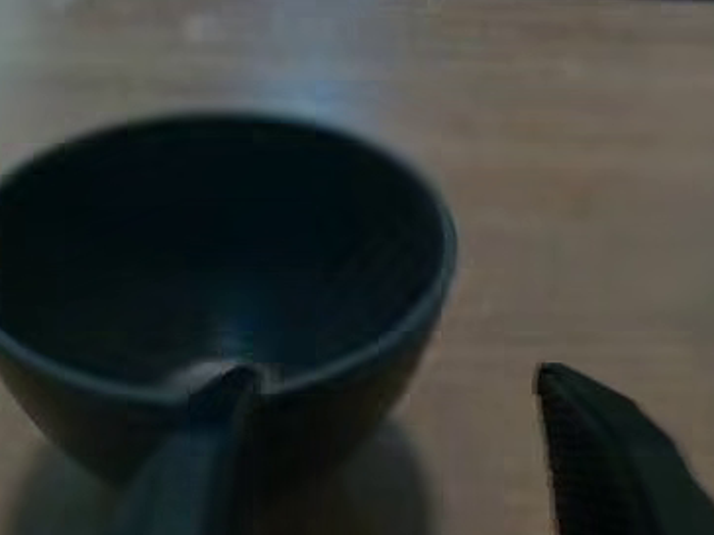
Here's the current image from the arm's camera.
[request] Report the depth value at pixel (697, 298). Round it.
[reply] About 9 inches
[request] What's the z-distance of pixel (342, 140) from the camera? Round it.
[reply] About 7 inches
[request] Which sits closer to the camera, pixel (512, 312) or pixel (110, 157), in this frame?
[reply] Pixel (110, 157)
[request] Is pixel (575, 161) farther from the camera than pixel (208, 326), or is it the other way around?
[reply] Pixel (575, 161)
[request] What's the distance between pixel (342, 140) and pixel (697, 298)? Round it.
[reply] About 5 inches
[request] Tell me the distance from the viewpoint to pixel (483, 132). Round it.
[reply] About 13 inches
